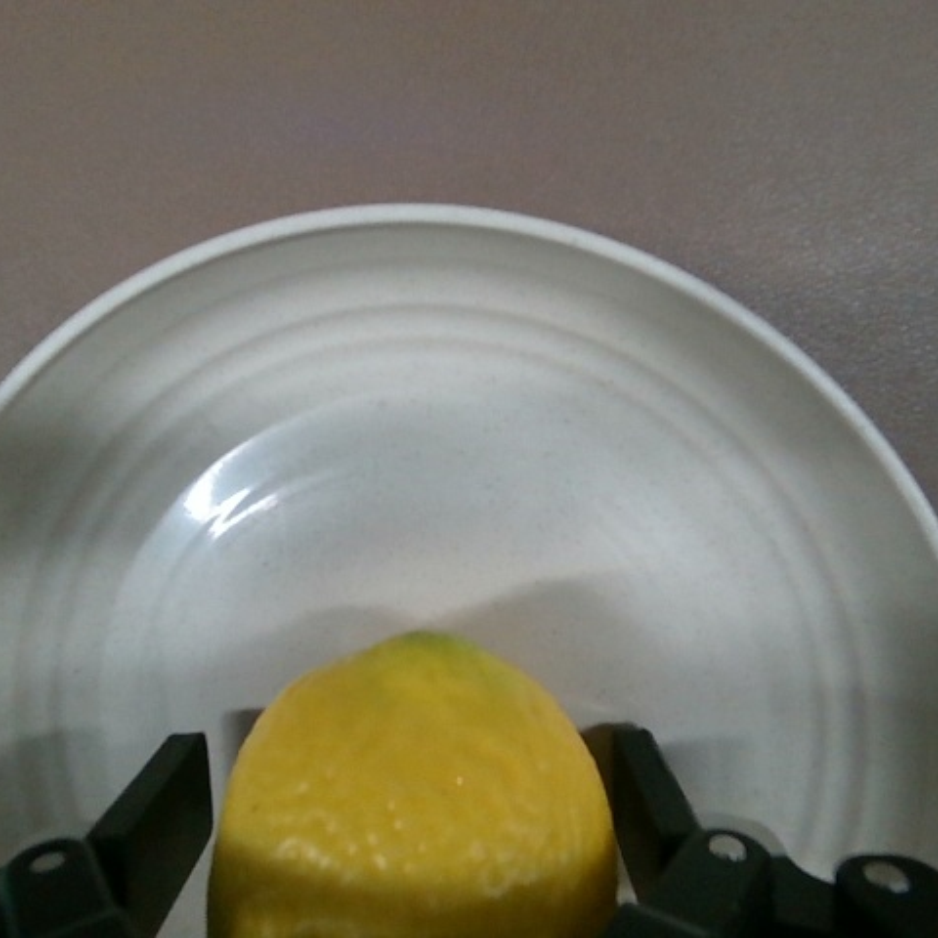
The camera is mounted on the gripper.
**Vertically in the image, from the lemon to the plate located at (342, 428): up or down? Answer in JSON.**
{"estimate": "up"}

**Seen in this image, does the plate located at (342, 428) lie left or right of the gripper? Answer in JSON.**
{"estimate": "left"}

**If the plate located at (342, 428) stays put, does the lemon need a nudge closer to the camera or farther from the camera to meet it? Answer in JSON.**
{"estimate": "farther"}

